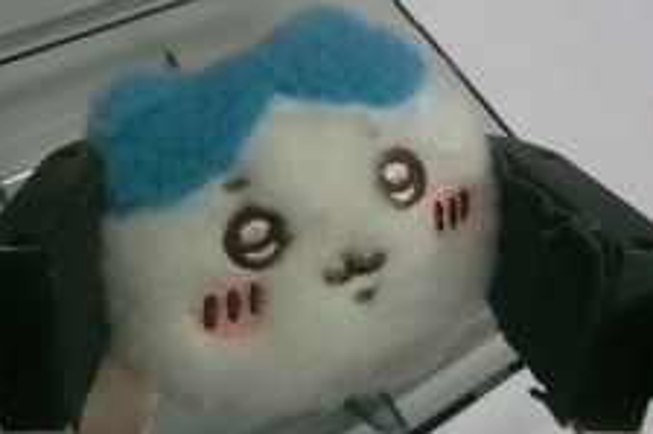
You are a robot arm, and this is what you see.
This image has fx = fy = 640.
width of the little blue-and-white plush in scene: 2 inches
